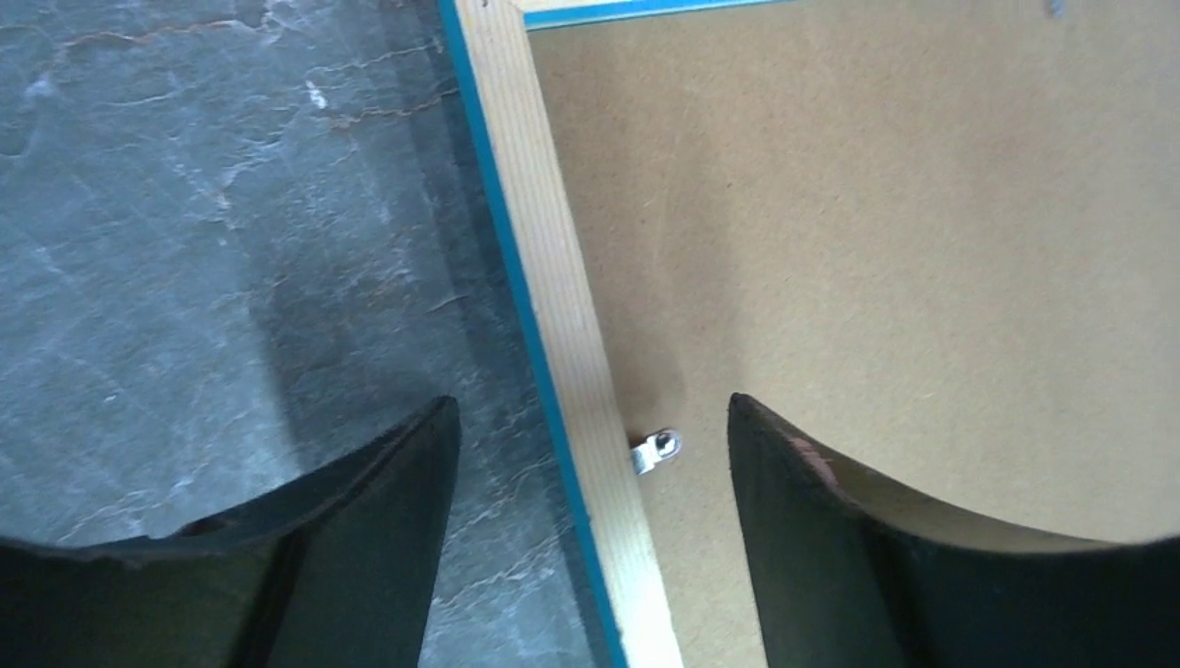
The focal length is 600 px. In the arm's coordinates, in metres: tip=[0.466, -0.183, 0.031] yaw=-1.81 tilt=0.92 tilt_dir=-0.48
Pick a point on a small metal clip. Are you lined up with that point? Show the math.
Small metal clip: pixel (657, 448)
Going straight down, the gripper lands at: (591, 411)
Gap right in the picture ~ 0.022 m
Gap up in the picture ~ -0.012 m
Picture right, in the arm's axes = (cos(yaw), sin(yaw)) = (cos(-1.81), sin(-1.81)) = (-0.237, -0.972)
Picture up, in the arm's axes = (-sin(yaw), cos(yaw)) = (0.972, -0.237)
Move = gap right * picture right + gap up * picture up = 0.022 * (-0.237, -0.972) + (-0.012) * (0.972, -0.237) = (-0.017, -0.019) m
Goal = tip + move = (0.466, -0.183) + (-0.017, -0.019) = (0.449, -0.202) m
Distance to move = sqrt((-0.017)**2 + (-0.019)**2) = 0.025 m
Lined up (within 0.02 m)? 0.025 >= 0.02, so no
